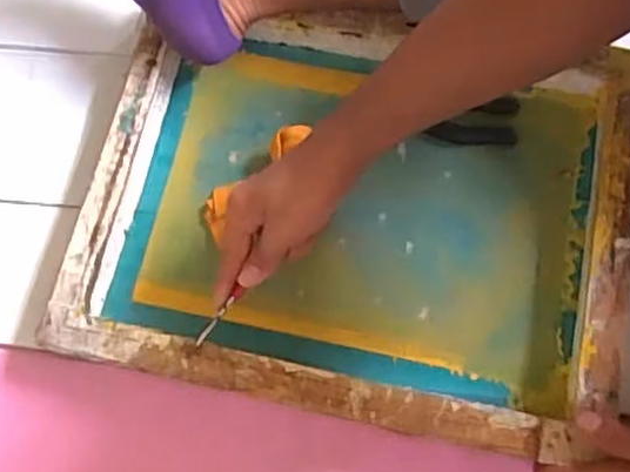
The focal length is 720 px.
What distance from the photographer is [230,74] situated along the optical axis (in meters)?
0.652

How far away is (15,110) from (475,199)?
0.438 meters

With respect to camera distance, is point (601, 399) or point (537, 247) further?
point (537, 247)

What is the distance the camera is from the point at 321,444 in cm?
58.7

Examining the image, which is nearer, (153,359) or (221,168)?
(153,359)

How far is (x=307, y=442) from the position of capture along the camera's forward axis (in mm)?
589

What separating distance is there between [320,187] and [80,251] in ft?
0.745

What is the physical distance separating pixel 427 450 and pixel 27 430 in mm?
328

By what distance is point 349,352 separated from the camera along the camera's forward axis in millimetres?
600

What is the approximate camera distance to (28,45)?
714 millimetres

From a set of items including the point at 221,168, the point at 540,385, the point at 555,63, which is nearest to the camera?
the point at 555,63

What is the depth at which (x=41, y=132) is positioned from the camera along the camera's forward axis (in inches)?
26.87

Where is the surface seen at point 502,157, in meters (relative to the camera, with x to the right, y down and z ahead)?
(0.166, -0.069, 0.623)

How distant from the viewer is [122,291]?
63.0 centimetres

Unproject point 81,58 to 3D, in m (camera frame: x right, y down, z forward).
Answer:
(-0.229, -0.176, 0.709)

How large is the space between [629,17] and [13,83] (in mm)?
552

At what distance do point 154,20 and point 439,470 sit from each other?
0.448 meters

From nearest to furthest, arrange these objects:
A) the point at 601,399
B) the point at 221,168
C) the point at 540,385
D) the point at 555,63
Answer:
the point at 555,63, the point at 601,399, the point at 540,385, the point at 221,168

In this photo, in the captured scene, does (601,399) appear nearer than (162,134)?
Yes

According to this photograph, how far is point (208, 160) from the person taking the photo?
2.147 ft

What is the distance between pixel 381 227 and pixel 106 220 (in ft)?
0.775

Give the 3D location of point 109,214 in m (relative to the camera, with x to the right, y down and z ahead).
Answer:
(-0.175, -0.019, 0.624)

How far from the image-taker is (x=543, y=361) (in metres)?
0.582
